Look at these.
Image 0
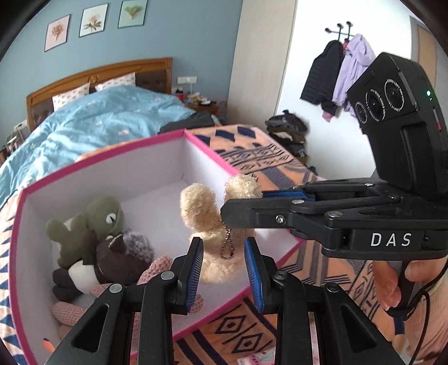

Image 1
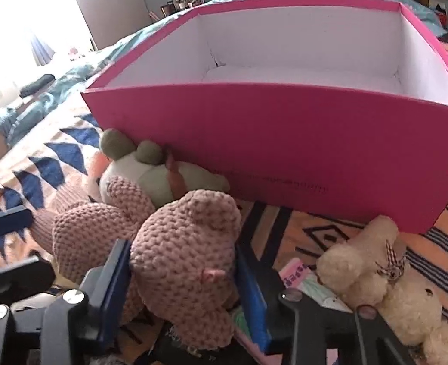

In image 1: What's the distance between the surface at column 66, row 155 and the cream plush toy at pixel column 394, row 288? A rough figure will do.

Around 393 millimetres, point to point.

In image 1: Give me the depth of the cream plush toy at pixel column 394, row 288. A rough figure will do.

Approximately 106 millimetres.

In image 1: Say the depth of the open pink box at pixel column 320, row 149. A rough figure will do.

About 146 millimetres from the camera.

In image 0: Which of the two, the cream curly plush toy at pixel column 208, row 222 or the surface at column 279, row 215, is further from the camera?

The cream curly plush toy at pixel column 208, row 222.

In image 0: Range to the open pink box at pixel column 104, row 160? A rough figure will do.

Its depth is about 210 millimetres.

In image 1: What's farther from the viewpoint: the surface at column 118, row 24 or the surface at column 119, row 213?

The surface at column 118, row 24 is deeper.

